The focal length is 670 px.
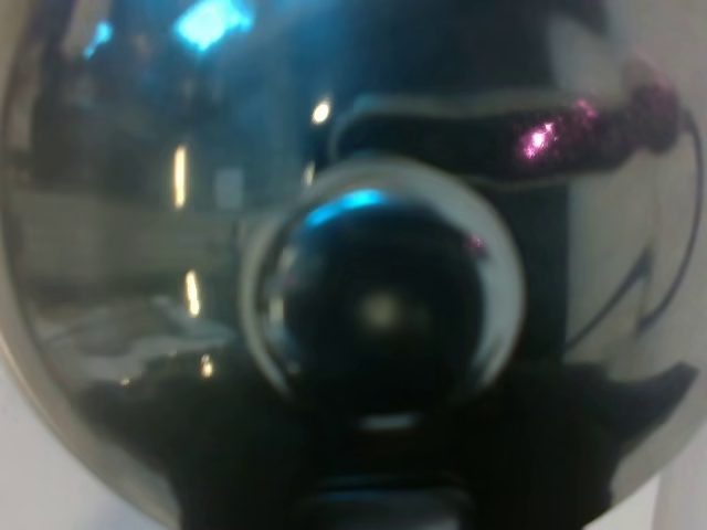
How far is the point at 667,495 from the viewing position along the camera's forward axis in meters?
0.36
